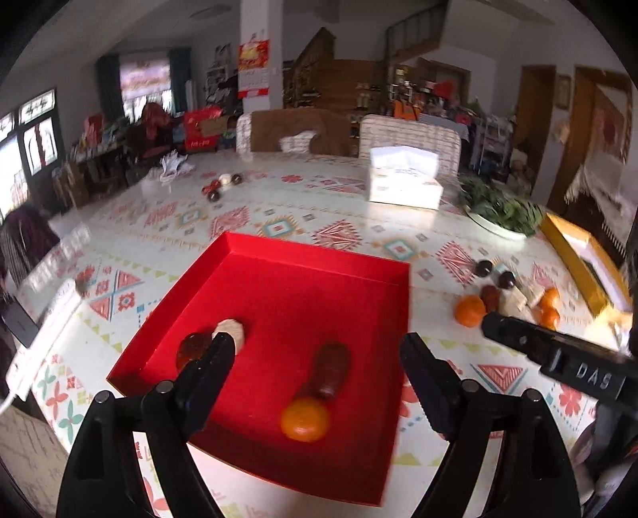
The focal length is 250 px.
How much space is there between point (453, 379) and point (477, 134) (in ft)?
14.039

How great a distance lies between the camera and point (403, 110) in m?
2.055

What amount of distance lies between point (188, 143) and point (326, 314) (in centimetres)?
290.8

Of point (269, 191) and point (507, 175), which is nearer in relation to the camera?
point (269, 191)

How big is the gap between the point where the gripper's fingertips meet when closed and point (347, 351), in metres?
0.069

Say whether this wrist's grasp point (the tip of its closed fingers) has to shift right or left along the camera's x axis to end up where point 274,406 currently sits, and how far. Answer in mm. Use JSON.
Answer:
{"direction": "left", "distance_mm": 35}

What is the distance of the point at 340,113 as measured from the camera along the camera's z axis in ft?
10.089

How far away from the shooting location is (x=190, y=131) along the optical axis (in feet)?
7.102

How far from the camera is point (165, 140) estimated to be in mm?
2688

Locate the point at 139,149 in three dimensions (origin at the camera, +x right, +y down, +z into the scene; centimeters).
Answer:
(-242.2, -162.0, 237.4)

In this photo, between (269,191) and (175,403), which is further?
(269,191)

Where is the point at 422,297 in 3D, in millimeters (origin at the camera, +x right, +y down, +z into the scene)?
(123, 34, 269)

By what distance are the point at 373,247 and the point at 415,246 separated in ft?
0.217

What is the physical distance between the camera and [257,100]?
2.090m

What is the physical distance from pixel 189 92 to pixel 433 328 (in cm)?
714.3

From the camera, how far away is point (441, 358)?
0.208 meters

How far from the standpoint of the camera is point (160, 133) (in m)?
2.558

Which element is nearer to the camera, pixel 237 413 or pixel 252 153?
pixel 237 413

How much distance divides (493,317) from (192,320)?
0.273 metres

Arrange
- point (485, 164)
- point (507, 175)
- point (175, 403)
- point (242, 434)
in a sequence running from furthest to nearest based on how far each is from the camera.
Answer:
1. point (485, 164)
2. point (507, 175)
3. point (242, 434)
4. point (175, 403)

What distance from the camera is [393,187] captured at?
41.3 cm

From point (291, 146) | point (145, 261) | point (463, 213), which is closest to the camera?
point (145, 261)

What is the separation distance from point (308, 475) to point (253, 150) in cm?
102.4

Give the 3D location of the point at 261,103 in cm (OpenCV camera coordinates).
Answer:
(-59.7, -174.1, 211.0)

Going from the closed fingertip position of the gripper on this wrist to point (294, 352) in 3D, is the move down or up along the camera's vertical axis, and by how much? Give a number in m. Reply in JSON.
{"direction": "down", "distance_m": 0.042}

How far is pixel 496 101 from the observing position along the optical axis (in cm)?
272.5

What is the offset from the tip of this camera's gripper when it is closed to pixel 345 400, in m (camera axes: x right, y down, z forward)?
(0.023, 0.073, 0.050)
